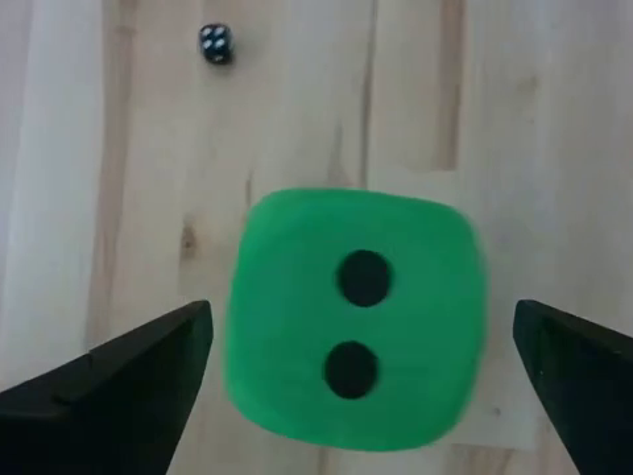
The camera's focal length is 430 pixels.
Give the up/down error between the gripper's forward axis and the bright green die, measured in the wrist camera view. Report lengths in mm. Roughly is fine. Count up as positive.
-8
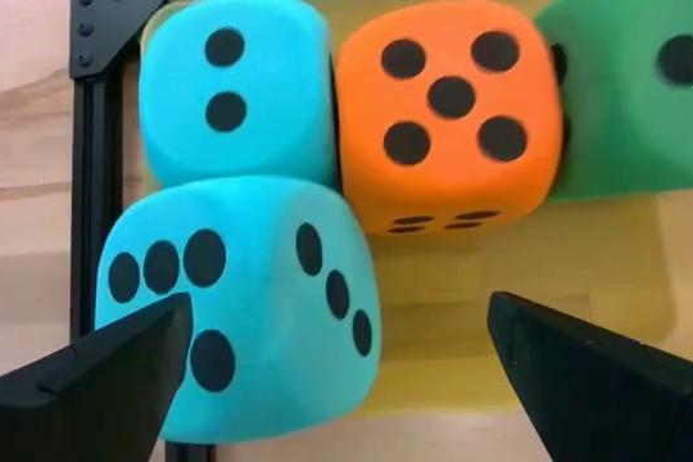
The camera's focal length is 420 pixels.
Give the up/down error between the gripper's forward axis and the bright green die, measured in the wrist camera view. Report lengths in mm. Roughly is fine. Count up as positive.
67
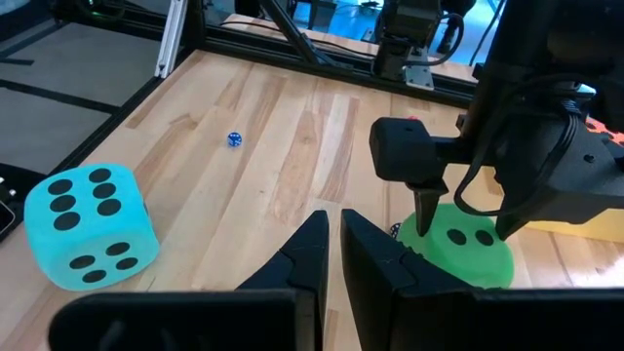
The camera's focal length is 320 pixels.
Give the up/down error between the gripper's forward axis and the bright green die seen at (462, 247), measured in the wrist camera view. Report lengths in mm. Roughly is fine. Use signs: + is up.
-102
